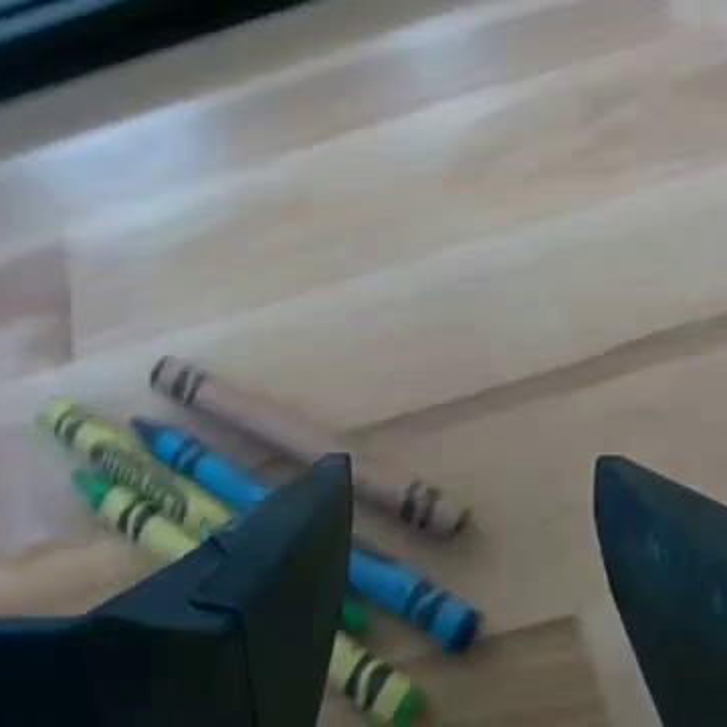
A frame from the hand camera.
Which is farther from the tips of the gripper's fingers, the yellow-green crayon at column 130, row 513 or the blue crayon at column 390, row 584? the yellow-green crayon
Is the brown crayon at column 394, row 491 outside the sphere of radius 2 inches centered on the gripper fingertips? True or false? false
